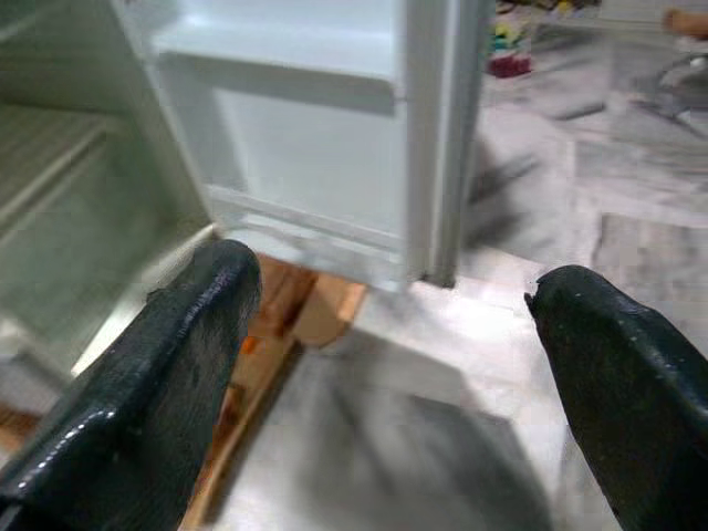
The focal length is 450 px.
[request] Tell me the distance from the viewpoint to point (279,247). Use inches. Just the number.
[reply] 28.4
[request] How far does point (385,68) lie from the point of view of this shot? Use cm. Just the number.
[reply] 41.1
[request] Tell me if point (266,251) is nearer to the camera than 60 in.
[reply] yes
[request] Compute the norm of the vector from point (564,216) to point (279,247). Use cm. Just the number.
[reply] 80.0
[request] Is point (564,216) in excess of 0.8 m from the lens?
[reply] yes
